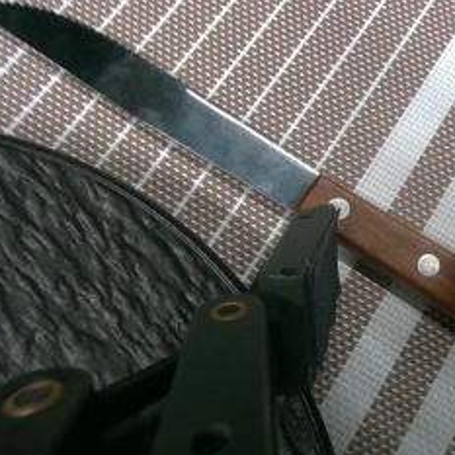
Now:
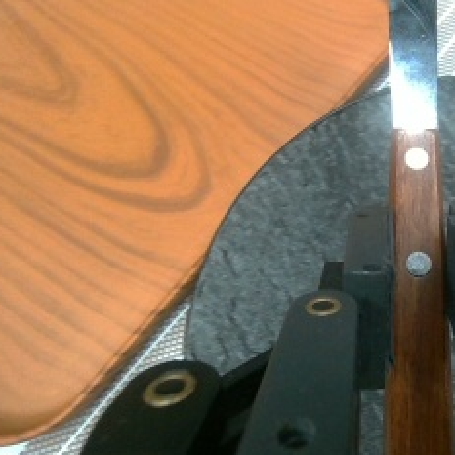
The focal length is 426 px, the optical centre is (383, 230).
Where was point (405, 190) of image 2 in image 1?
moved
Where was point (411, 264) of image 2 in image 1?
moved
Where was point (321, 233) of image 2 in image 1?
out of view
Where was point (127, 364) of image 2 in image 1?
out of view
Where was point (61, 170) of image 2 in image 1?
out of view
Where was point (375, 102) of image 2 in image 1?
out of view
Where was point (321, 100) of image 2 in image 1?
out of view
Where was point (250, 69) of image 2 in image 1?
out of view
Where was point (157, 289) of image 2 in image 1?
out of view
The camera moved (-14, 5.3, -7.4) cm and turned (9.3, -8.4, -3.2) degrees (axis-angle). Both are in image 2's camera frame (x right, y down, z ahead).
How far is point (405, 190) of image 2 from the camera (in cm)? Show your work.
In image 1: it moved, so can't triangulate
Depth by eye: about 9.8 cm
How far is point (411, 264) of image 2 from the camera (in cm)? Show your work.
In image 1: it moved, so can't triangulate
Depth by eye: about 9.4 cm
